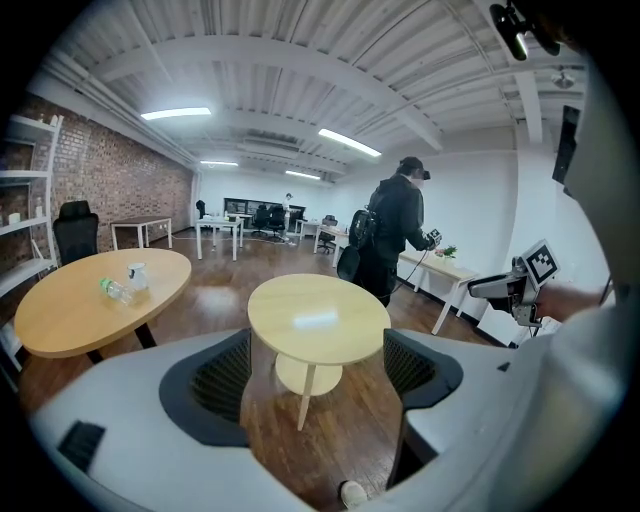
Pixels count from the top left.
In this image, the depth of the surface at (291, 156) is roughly 3.66 meters.
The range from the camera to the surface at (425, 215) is 2.42 meters.
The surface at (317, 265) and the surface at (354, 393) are 2.63 meters apart.
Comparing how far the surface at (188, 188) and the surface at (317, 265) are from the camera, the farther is the surface at (188, 188).
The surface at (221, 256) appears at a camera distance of 2.87 meters.
